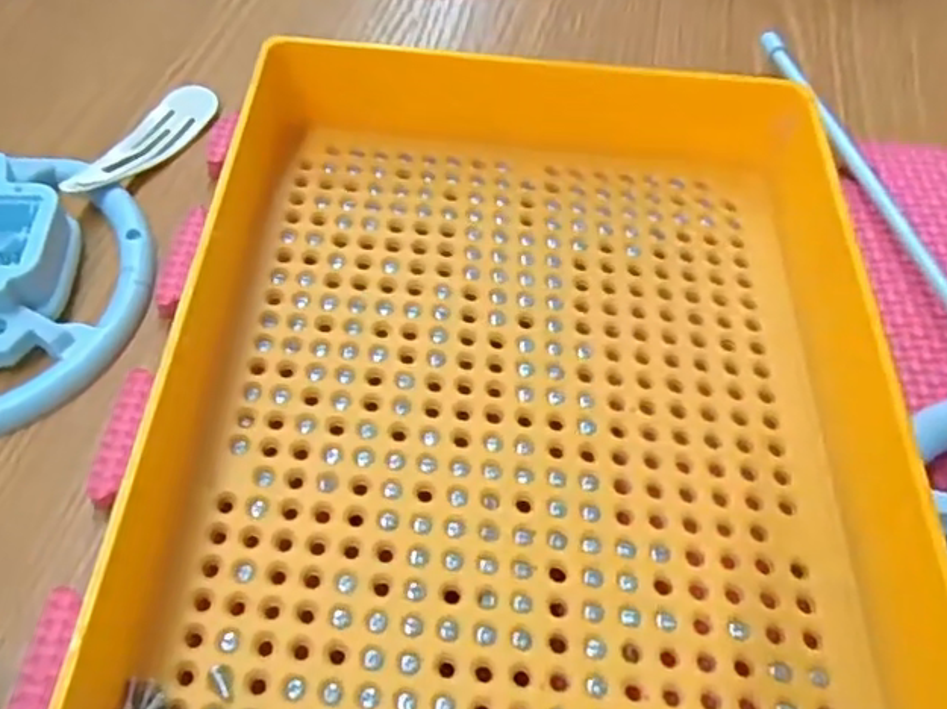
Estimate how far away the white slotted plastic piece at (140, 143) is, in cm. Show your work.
Opposite edges: (79, 195), (209, 88)
Physical size ≈ 5.3 cm
Size in pixels = √((209 - 79)² + (195 - 88)²) = 168 px
Focal length ≈ 880 px
Depth = focal length · physical size / size in pixels = 880 · 5.3 / 168 = 27.8 cm
